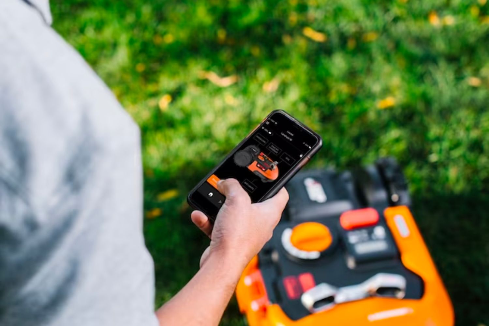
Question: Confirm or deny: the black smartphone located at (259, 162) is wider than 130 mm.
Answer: nope

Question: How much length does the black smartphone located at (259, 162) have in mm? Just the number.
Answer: 159

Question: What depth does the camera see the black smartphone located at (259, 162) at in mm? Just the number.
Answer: 956

